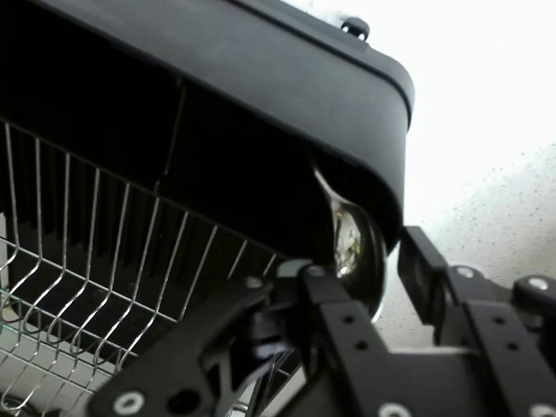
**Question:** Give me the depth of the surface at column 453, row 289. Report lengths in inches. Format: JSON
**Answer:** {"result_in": 4.6}

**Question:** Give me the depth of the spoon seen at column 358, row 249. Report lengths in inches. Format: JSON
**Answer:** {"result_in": 6.3}

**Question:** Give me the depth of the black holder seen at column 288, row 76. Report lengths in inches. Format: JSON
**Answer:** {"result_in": 7.2}

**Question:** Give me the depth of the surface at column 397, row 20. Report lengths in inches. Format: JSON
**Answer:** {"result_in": 11.6}

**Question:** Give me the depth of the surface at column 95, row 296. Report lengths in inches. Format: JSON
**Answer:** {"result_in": 17.1}

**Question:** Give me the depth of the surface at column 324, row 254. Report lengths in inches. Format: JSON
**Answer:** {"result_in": 5.6}

